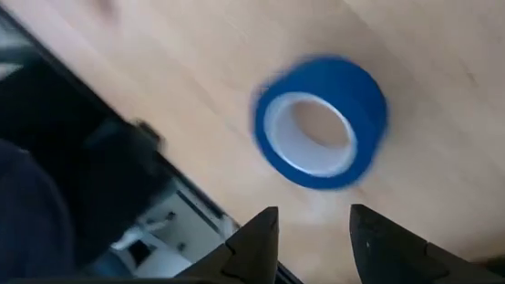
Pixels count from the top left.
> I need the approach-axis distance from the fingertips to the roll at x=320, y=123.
~0.061 m
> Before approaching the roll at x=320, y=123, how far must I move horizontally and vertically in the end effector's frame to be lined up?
right 0.008 m, up 0.021 m
